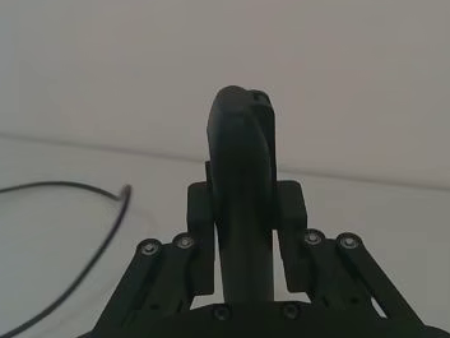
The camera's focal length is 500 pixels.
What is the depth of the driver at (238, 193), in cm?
15.9
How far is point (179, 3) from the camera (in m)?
0.521
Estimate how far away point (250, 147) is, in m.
0.154
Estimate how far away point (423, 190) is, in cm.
46.2
